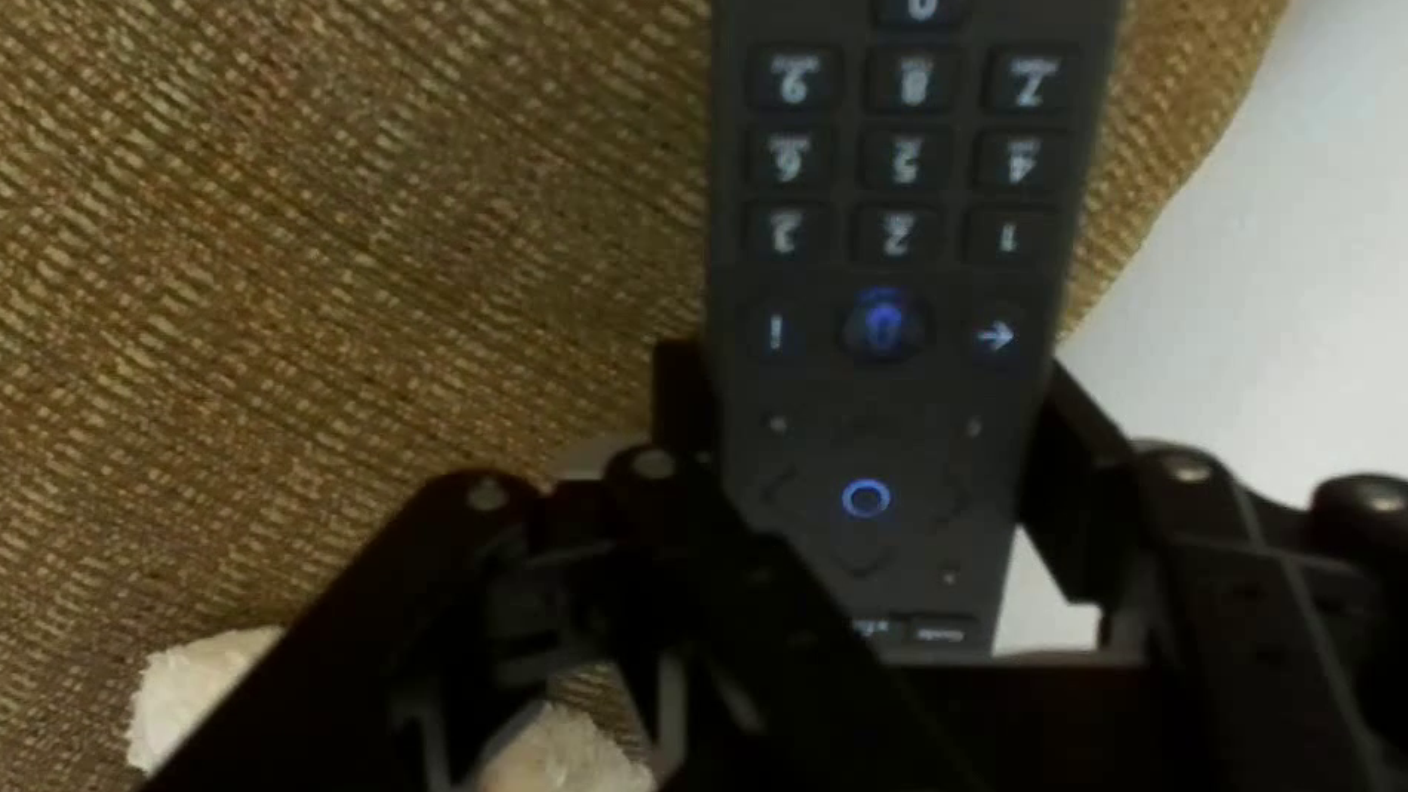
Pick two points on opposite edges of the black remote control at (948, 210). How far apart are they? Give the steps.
Actual size ≈ 4.4 cm
Endpoints: (709, 205), (1077, 214)
Apparent size = √((1077 − 709)² + (214 − 205)²) = 368 px
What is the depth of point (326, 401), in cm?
19.6
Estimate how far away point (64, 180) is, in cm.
18.9
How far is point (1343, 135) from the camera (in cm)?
31.2
